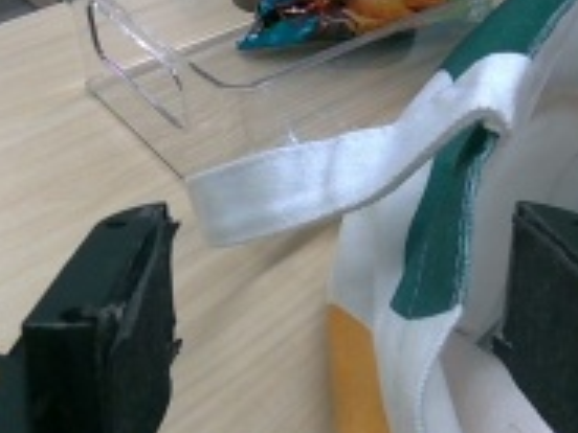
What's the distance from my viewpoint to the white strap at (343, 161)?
19.2 cm.

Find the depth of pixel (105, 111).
36.5 cm.

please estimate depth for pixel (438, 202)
16.5 cm.

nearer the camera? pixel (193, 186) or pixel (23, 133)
Pixel (193, 186).

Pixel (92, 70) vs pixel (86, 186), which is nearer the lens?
Pixel (86, 186).

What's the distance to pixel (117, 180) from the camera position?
32.7 cm.

